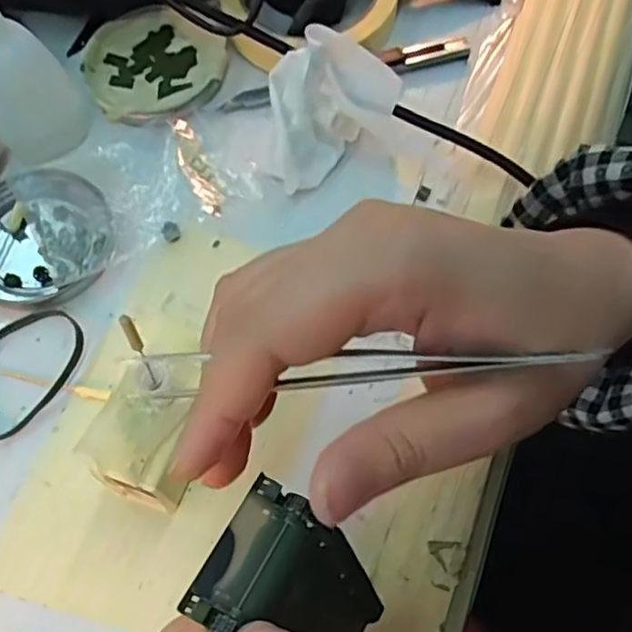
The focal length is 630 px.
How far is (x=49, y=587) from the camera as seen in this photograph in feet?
0.816

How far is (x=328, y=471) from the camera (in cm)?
14.1

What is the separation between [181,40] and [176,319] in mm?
204

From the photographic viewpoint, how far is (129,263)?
1.049 feet

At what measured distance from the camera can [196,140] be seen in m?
0.363

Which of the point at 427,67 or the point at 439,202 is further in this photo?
the point at 427,67

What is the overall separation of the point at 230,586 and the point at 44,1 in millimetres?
383

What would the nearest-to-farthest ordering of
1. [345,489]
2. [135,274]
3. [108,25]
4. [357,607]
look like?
[345,489] → [357,607] → [135,274] → [108,25]

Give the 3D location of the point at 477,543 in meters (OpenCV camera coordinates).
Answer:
(0.068, 0.096, 0.247)

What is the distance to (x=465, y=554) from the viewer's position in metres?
0.245

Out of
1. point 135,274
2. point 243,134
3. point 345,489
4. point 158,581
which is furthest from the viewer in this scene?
point 243,134

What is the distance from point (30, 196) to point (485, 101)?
0.244 m

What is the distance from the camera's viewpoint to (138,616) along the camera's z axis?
0.238 m

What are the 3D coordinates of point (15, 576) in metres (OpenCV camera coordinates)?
(-0.130, 0.113, 0.253)

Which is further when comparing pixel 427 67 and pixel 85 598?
pixel 427 67

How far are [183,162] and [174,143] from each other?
0.013 metres

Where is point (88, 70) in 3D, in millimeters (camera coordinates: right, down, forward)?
(-130, -131, 397)

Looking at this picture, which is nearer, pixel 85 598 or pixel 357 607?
pixel 357 607

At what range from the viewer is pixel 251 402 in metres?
0.155

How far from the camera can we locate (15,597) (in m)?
0.247

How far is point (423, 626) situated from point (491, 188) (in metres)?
0.215

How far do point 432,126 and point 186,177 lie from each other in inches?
4.94

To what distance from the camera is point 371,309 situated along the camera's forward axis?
15.5 cm
